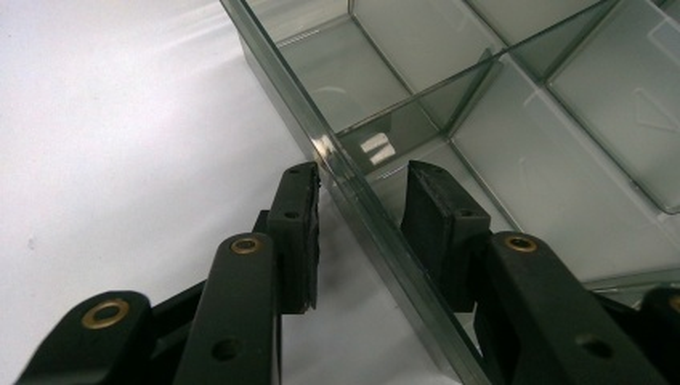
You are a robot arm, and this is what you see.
| depth to the box tray at column 353, row 172 | 2.8 inches |
| the spot at pixel column 456, row 106 camera distance | 4.0 inches |
| distance from camera to the spot at pixel column 427, row 222 | 3.2 inches |
| the spot at pixel column 634, row 58 distance from lens | 4.1 inches |
| less depth (the spot at pixel column 395, row 321 vs the spot at pixel column 576, row 153) | the spot at pixel column 576, row 153 |
| camera proximity the spot at pixel column 47, row 158 vs the spot at pixel column 268, row 42 | the spot at pixel column 268, row 42 |
| 3D dist the box tray at column 353, row 172 to the spot at pixel column 576, row 153 | 2.1 inches |
